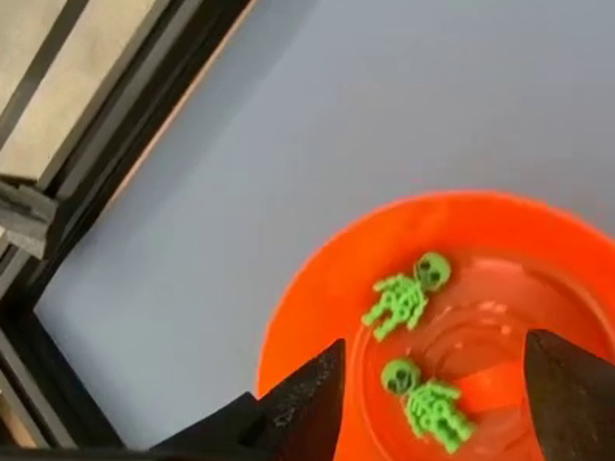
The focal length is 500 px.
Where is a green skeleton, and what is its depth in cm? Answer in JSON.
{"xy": [429, 398], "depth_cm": 16.6}
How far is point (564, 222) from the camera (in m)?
0.120
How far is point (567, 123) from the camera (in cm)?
16.2
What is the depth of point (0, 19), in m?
1.402
